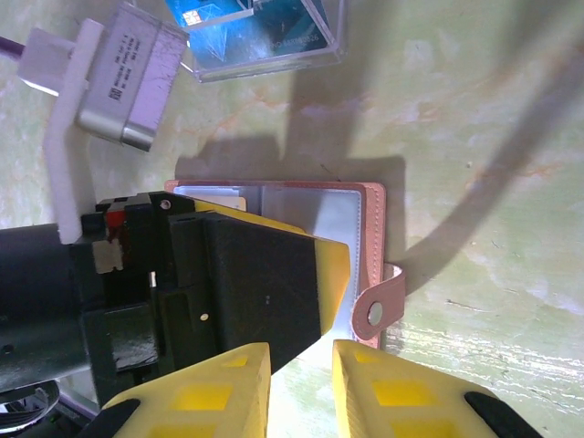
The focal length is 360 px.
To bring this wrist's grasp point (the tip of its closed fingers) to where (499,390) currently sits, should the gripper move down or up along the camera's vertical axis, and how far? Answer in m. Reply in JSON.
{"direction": "down", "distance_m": 0.042}

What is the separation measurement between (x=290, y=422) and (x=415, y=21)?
239 mm

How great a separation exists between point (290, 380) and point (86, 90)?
0.628 feet

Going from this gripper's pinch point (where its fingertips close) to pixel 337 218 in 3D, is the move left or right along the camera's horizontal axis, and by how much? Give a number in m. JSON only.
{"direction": "right", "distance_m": 0.021}

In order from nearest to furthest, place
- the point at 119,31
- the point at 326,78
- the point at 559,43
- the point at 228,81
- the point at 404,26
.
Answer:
the point at 119,31
the point at 559,43
the point at 404,26
the point at 326,78
the point at 228,81

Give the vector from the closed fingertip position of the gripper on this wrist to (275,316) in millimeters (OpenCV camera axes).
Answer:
(-8, -4, 25)

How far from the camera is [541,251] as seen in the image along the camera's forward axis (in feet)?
0.482

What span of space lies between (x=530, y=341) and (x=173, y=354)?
14.7cm

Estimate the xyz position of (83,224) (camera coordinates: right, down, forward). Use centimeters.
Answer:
(-6.9, 0.2, 11.5)

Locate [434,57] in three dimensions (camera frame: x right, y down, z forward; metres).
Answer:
(0.064, -0.074, 0.160)

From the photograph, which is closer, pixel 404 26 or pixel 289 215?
pixel 404 26

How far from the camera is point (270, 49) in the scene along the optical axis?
0.190 m

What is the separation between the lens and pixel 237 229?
0.366 ft

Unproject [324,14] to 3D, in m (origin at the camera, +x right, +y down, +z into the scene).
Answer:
(0.014, -0.098, 0.169)

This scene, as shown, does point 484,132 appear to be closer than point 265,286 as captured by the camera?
No

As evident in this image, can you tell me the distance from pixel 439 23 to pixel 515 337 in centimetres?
14.4

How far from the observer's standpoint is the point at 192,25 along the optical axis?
195 mm

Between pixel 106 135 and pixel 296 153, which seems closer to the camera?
pixel 106 135

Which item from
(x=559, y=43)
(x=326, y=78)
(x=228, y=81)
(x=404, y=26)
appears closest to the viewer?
(x=559, y=43)

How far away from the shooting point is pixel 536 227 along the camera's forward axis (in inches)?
5.79

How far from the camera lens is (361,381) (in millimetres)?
68

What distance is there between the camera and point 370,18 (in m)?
0.173

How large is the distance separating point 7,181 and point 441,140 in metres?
0.466

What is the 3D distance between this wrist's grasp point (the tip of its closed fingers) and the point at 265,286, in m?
0.030

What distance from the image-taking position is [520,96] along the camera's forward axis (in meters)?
0.145

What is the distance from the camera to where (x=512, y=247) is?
15.2 cm

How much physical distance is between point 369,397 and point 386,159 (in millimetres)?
133
